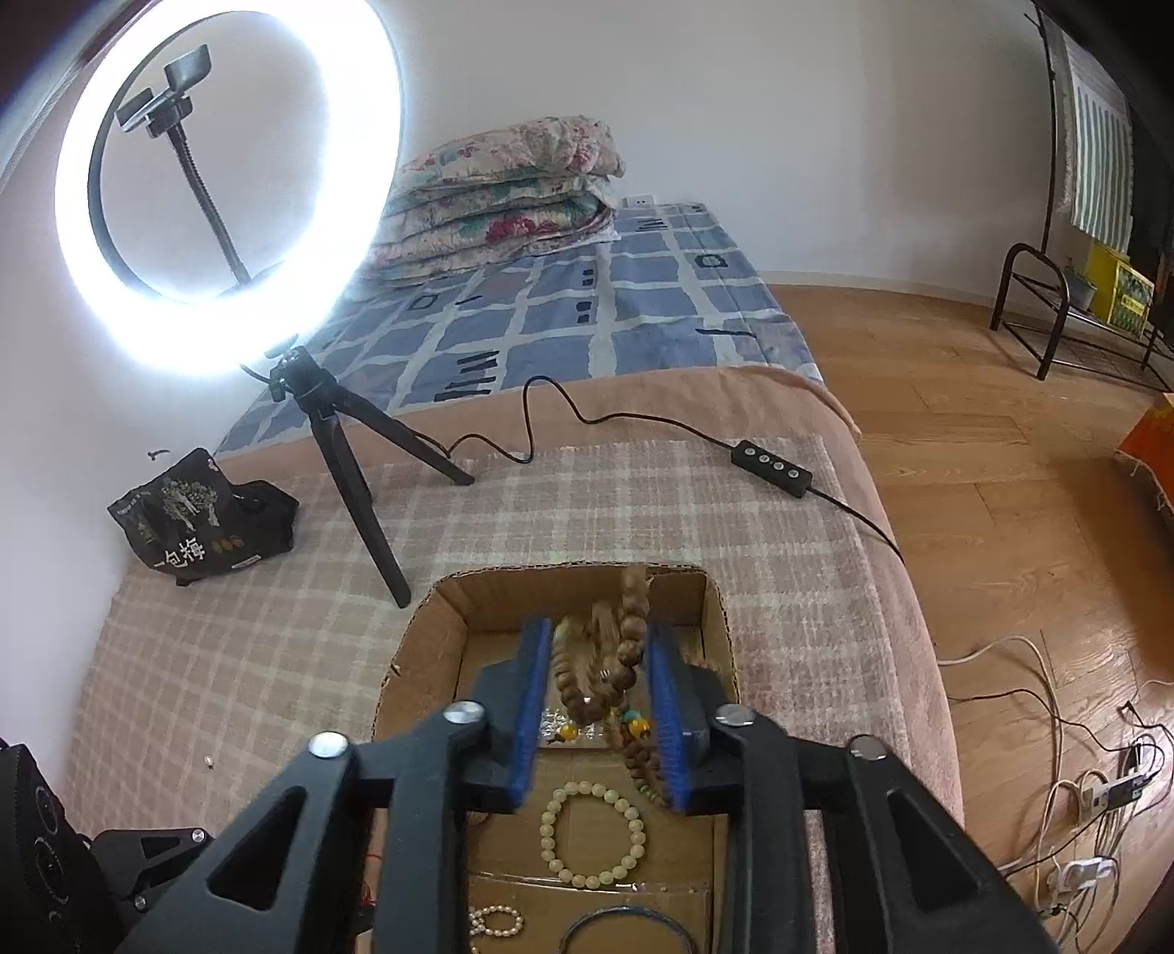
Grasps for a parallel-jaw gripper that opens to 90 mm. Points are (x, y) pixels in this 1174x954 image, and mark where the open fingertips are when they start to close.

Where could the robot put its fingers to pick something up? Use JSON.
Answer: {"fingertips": [[755, 486], [778, 452]]}

